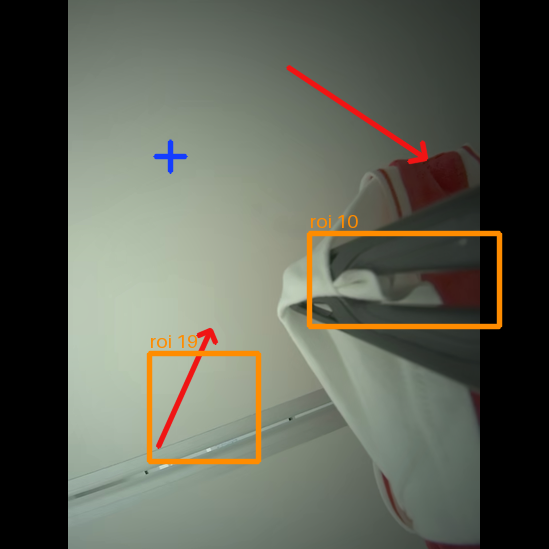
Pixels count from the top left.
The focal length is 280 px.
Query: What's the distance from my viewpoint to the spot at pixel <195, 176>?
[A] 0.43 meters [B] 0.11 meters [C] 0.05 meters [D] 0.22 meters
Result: A
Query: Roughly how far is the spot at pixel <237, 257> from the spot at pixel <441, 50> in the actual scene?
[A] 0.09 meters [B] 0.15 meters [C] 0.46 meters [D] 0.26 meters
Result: C
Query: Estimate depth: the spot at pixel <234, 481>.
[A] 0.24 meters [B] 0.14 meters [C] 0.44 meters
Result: C
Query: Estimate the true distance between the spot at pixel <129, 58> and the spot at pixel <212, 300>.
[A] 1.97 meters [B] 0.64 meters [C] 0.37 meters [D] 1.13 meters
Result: C
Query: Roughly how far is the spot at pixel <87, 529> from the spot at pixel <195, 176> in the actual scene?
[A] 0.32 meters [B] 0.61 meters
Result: B
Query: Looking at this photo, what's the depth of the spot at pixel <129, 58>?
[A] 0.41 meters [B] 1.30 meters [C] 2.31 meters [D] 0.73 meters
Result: A
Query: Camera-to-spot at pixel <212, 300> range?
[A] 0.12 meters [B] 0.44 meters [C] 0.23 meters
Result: B
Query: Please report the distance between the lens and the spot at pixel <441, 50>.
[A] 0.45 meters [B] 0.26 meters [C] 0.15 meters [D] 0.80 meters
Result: A
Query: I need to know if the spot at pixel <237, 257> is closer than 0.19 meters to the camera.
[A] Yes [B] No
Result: B
